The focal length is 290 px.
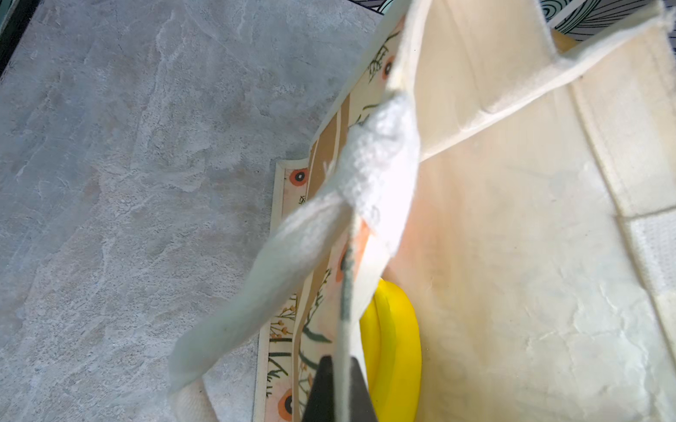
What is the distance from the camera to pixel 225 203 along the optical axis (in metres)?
0.324

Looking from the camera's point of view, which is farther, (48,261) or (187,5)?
(187,5)

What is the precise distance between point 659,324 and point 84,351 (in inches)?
16.71

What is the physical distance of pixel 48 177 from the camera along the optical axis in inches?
10.74

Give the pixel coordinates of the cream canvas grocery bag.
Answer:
[532, 273]

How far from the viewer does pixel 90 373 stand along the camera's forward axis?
25.3 centimetres

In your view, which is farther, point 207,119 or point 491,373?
point 207,119

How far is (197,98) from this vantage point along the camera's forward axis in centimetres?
34.0

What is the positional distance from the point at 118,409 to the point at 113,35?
36.3 cm

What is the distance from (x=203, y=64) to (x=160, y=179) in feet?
0.487

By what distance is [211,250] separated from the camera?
1.009 feet

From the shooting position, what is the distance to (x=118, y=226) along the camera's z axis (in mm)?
283

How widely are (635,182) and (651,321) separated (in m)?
0.089

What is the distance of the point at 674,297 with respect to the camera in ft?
0.539

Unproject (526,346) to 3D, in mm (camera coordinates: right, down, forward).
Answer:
(139, 93, 217)

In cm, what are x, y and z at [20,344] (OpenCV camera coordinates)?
(-26.5, 10.4, 24.1)

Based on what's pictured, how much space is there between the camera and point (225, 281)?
305mm

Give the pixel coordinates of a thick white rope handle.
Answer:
[267, 278]

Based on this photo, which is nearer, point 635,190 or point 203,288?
point 635,190
